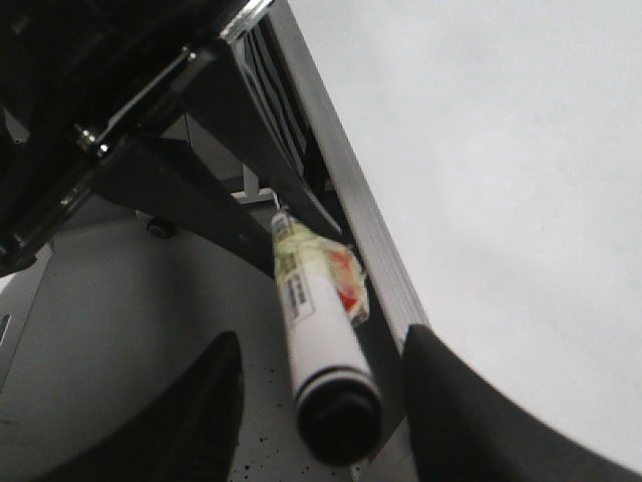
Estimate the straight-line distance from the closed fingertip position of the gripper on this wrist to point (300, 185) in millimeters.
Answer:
63

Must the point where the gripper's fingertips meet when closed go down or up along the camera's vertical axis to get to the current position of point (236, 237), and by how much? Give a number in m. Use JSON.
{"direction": "up", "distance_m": 0.030}

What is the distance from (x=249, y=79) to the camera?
0.161 meters

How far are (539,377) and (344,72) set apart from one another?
0.751 ft

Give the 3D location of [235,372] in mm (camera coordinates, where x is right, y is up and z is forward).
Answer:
(-18, -29, 100)

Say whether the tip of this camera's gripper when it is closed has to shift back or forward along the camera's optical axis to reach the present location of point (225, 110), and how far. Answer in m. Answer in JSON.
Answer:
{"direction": "forward", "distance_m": 0.032}

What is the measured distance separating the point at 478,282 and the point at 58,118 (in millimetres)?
182

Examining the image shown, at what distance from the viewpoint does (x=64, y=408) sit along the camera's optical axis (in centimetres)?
105.1

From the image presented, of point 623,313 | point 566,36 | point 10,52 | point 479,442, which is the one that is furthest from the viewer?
point 566,36

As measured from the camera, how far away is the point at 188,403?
8.1 centimetres

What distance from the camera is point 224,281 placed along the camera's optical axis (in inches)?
48.33

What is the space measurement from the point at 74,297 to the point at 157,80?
126.6 cm

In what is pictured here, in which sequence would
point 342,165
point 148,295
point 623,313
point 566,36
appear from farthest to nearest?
1. point 148,295
2. point 342,165
3. point 566,36
4. point 623,313

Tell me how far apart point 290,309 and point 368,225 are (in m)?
0.175

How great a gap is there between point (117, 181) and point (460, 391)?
0.116m

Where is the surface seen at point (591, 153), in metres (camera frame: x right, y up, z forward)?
(0.116, 0.034, 0.216)

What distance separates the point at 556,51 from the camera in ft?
0.784

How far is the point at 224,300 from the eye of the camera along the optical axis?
1.194m

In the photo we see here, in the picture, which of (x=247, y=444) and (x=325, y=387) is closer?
(x=325, y=387)

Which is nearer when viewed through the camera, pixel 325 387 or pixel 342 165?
pixel 325 387

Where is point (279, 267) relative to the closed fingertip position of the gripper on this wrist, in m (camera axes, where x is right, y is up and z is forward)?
(-0.014, 0.021, 0.021)

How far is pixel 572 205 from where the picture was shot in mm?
215

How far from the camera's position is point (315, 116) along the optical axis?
343mm

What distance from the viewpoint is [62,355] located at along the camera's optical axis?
3.751 ft

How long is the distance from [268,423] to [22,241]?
876mm

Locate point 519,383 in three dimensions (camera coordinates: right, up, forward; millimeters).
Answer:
(81, -64, 207)

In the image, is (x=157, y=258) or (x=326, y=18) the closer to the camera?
(x=326, y=18)
